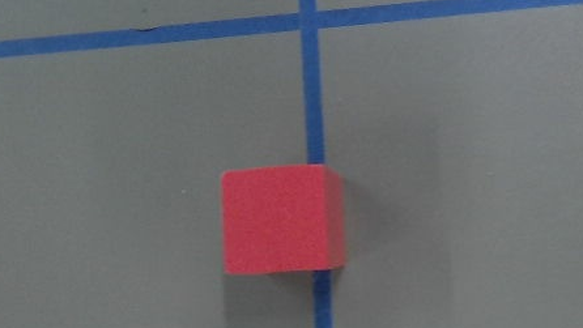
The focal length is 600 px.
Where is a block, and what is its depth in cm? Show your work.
Location: (283, 209)
Opposite edges: (280, 167), (285, 271)
Apparent size = sqrt((285 - 280)^2 + (271 - 167)^2) = 104 px
True size ≈ 4.9 cm
Depth = focal length * true size / apparent size = 600 * 4.9 / 104 = 28.3 cm
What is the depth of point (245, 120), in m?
0.339
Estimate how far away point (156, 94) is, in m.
0.345
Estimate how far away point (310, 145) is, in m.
0.334
